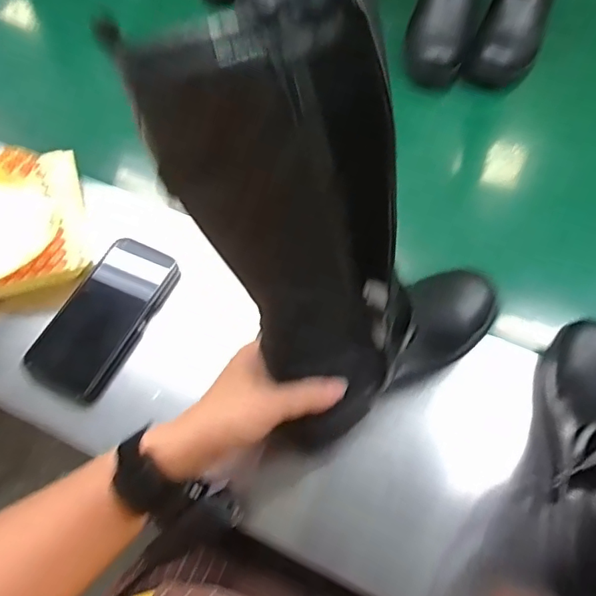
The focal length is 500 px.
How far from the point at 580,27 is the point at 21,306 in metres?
1.337

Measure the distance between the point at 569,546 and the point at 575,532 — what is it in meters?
0.013

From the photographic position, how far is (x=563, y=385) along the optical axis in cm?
43.9

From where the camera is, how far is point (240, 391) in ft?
1.216

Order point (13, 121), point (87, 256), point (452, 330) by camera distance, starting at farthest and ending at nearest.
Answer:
point (13, 121) → point (87, 256) → point (452, 330)

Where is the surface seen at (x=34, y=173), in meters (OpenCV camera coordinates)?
(-0.293, -0.142, 0.544)

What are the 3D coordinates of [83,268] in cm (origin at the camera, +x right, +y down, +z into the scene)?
(-22.3, -3.4, 51.7)

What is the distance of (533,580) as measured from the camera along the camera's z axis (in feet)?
1.446

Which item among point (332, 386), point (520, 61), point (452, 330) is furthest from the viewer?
point (520, 61)

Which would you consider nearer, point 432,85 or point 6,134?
point 432,85

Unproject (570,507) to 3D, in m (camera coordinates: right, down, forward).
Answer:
(0.209, 0.157, 0.392)

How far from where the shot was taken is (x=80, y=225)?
21.23 inches

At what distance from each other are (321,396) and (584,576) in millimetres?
226

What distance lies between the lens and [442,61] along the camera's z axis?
0.637 m

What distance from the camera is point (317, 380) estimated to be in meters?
0.375

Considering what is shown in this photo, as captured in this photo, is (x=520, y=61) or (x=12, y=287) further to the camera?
(x=520, y=61)

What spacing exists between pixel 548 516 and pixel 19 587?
401 mm

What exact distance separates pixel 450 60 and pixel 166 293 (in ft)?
1.571

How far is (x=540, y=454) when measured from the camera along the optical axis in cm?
45.6

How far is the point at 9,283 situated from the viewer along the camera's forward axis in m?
0.500

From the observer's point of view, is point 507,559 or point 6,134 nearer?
point 507,559

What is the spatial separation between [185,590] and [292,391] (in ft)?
0.448

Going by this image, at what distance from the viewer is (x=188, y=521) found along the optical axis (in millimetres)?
374
